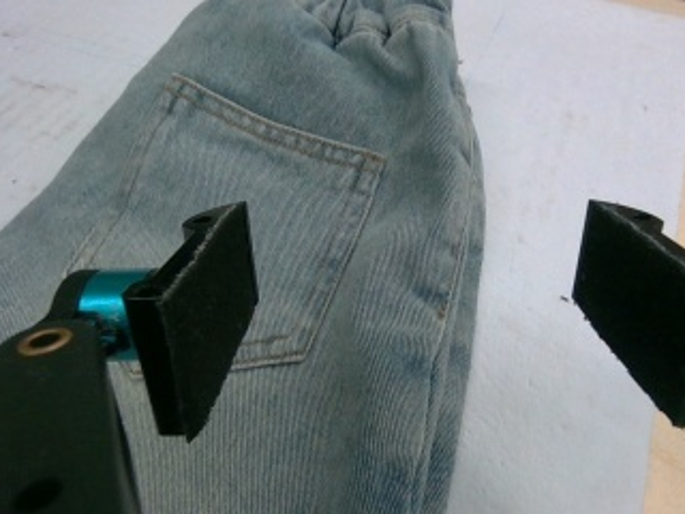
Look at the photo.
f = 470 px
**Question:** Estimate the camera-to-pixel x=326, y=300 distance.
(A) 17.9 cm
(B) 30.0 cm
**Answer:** A

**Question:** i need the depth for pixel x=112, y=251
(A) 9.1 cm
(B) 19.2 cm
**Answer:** B

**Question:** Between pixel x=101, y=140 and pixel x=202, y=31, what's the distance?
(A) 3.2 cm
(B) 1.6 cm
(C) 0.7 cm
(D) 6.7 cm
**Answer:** D

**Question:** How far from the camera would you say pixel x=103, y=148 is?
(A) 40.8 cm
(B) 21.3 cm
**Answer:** B

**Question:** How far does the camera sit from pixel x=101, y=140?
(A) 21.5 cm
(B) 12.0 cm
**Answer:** A

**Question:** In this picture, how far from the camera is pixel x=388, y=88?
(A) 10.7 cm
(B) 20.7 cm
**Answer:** B

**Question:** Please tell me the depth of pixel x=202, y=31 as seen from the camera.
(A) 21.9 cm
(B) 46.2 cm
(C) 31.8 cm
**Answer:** A

